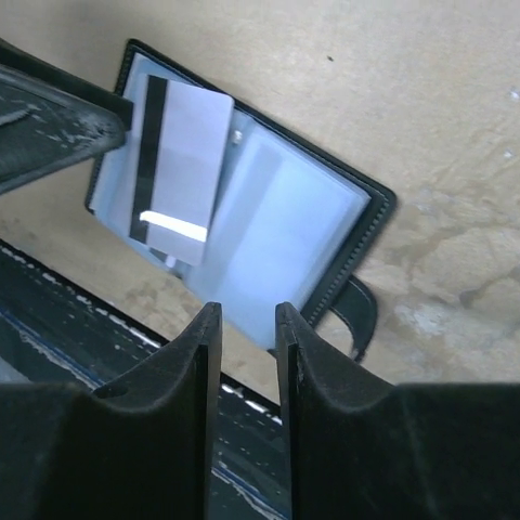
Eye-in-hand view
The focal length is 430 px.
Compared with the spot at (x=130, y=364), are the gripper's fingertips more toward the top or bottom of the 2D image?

top

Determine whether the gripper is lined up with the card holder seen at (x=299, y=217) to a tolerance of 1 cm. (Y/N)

N

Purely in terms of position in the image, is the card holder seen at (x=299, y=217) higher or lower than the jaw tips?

higher

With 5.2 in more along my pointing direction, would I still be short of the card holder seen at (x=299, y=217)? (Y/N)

N

